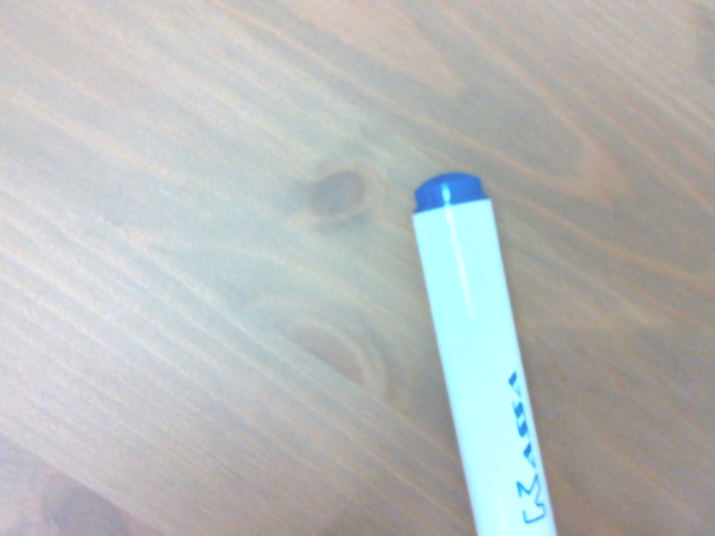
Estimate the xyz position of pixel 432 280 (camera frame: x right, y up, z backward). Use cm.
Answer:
(1.4, -0.2, -13.4)

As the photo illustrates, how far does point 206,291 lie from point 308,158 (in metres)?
0.033

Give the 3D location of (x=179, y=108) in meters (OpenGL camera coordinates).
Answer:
(-0.035, 0.031, -0.141)

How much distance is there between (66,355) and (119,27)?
6.4 cm

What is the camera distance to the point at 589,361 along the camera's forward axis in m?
0.148

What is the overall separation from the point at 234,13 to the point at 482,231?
6.5 centimetres

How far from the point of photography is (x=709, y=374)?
5.90 inches

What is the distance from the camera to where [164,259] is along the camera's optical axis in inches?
5.55

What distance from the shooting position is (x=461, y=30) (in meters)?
0.144

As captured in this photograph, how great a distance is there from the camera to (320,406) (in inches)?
5.66

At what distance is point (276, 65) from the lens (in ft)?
0.466

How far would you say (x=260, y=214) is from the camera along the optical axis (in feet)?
0.467

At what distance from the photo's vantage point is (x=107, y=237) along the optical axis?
0.140 m

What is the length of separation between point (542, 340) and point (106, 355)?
0.087 metres

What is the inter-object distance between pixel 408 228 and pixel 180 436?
0.061 m

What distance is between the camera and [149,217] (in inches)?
5.54

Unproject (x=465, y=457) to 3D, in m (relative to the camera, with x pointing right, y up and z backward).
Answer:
(0.020, -0.036, -0.137)

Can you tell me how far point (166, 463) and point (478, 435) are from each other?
60 millimetres
